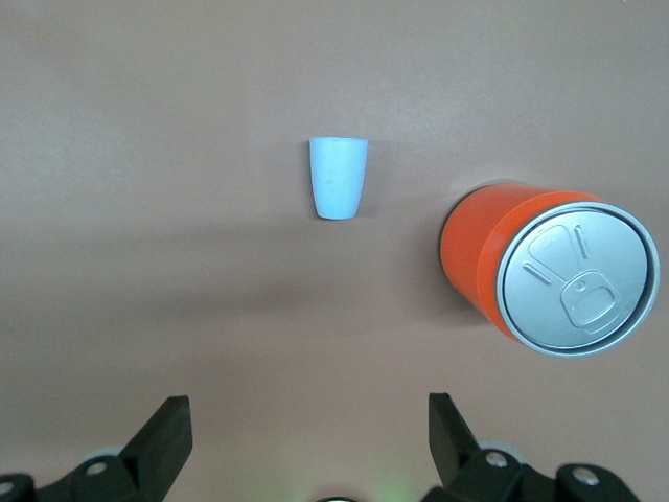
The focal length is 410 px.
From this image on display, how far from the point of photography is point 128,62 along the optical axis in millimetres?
555

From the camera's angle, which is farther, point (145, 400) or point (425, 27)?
point (145, 400)

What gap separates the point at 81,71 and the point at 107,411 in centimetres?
53.3

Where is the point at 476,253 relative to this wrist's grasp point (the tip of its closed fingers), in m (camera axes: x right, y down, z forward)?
(0.168, -0.059, 0.294)

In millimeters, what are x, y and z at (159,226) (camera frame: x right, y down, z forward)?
(-266, -39, 604)

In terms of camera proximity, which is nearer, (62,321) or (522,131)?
(522,131)

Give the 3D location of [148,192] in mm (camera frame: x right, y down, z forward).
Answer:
(-277, -88, 594)

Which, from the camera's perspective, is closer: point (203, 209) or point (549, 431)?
point (203, 209)

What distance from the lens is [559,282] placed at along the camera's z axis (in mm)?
405

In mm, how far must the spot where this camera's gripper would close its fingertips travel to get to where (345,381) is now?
515

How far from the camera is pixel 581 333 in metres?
0.419

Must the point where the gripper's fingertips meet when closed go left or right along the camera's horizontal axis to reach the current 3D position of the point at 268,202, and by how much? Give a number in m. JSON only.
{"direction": "left", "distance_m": 0.090}

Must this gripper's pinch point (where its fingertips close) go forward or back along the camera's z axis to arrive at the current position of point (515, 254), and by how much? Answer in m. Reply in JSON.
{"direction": "forward", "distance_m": 0.237}

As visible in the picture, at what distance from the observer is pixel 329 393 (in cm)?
66.2

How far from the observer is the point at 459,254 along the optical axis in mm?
513

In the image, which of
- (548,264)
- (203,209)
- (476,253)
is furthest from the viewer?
(203,209)

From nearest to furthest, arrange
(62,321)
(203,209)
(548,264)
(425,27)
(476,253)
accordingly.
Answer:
(548,264), (476,253), (425,27), (203,209), (62,321)

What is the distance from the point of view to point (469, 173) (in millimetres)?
582

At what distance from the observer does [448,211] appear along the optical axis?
1.950 feet

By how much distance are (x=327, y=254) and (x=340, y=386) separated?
0.221 metres

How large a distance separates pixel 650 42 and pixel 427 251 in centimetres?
40.8

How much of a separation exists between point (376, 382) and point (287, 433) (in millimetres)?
176

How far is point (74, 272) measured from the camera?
0.620 m

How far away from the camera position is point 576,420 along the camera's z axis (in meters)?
0.667

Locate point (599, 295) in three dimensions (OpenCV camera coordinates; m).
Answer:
(0.267, 0.044, 0.409)

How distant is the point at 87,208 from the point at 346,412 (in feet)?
1.690

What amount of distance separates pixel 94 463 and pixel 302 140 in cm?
51.5
